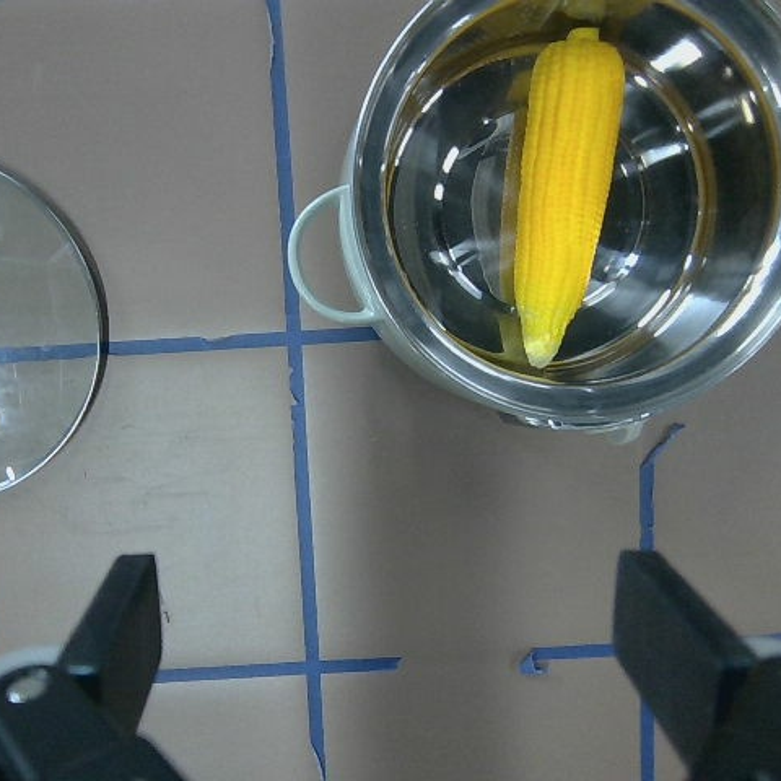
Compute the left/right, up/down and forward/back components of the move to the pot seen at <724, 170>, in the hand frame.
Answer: 19.9 cm to the right, 10.2 cm up, 29.1 cm forward
